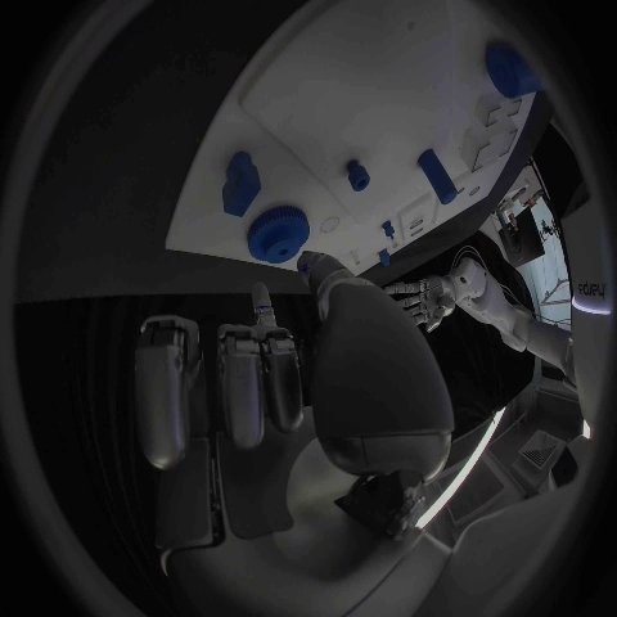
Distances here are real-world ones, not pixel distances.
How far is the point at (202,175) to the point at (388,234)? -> approximately 9.0 inches
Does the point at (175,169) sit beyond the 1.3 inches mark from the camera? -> yes
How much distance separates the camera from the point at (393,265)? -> approximately 18.2 inches
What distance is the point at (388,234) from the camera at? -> approximately 8.7 inches
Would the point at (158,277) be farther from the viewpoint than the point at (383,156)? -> yes
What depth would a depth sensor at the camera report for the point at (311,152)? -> approximately 3.3 inches
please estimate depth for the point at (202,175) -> approximately 3.3 inches
